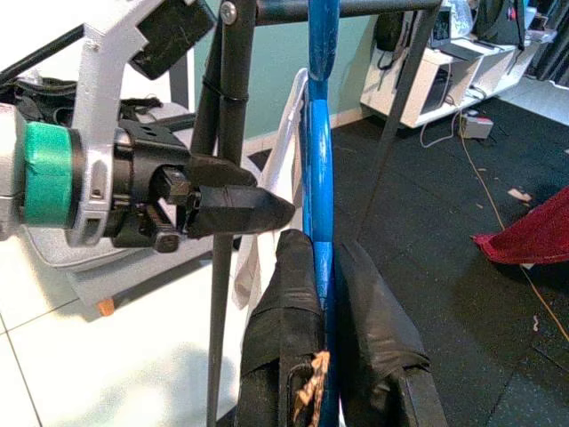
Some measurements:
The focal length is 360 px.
Guess how far point (221, 287) is from the lens.
(a) 29.8 inches
(b) 60.7 inches
(c) 14.6 inches

c

Could you check if point (412, 266) is closer to the camera than 27 inches?
(a) Yes
(b) No

b

How far is it from point (169, 240) over to point (34, 36)?
(a) 86.6 inches
(b) 37.2 inches
(c) 24.3 inches
(d) 56.7 inches

b

I wonder if point (491, 228) is further away from the camera than point (423, 285).
(a) Yes
(b) No

a

Let me know the depth of point (169, 240).
(a) 6.9 inches
(b) 11.4 inches

a

Can you tell if point (46, 171) is closer to the camera than point (34, 36)?
(a) Yes
(b) No

a

